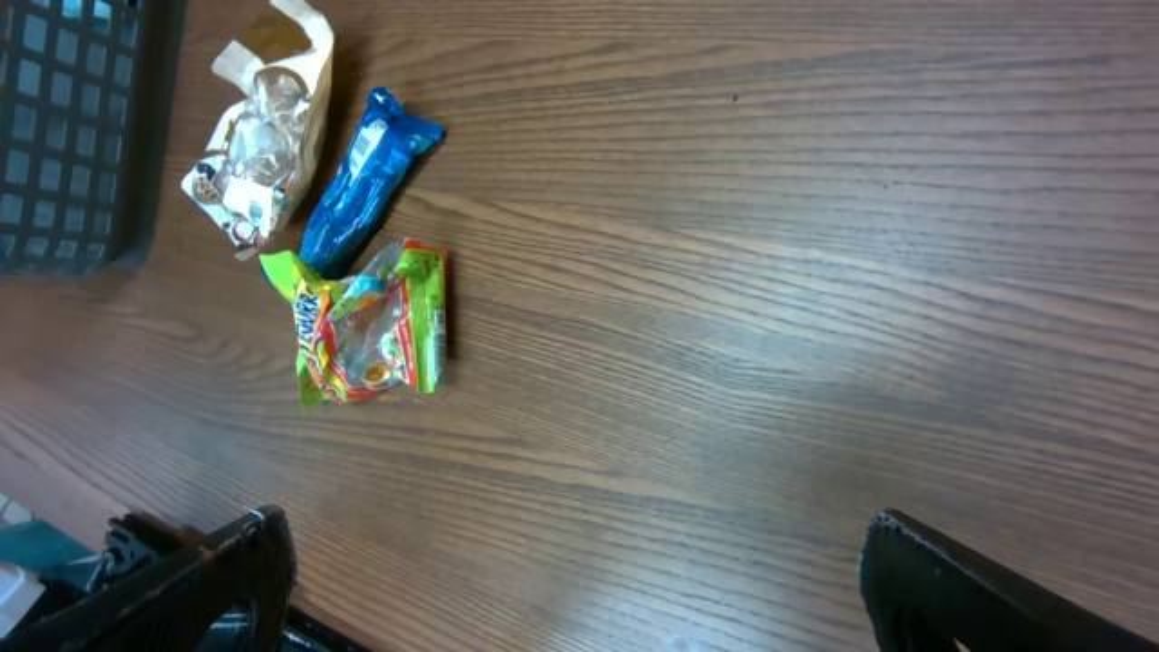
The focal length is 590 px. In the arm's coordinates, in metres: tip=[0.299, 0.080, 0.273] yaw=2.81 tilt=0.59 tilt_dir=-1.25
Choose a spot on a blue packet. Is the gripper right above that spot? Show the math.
Blue packet: at (395, 134)
Going straight down, the gripper lands at: (752, 394)
Gap right in the picture ≈ -0.249 m
Gap up in the picture ≈ 0.182 m
Picture right, in the arm's axes = (cos(yaw), sin(yaw)) = (cos(2.81), sin(2.81)) = (-0.946, 0.326)
Picture up, in the arm's axes = (-sin(yaw), cos(yaw)) = (-0.326, -0.946)
Move = gap right × picture right + gap up × picture up = -0.249 × (-0.946, 0.326) + 0.182 × (-0.326, -0.946) = (0.176, -0.253) m
New position = tip + move = (0.299, 0.080) + (0.176, -0.253) = (0.475, -0.173) m
Distance to move = √(0.176² + (-0.253)²) = 0.308 m
Lined up (within 0.02 m)? 0.308 ≥ 0.02, so no
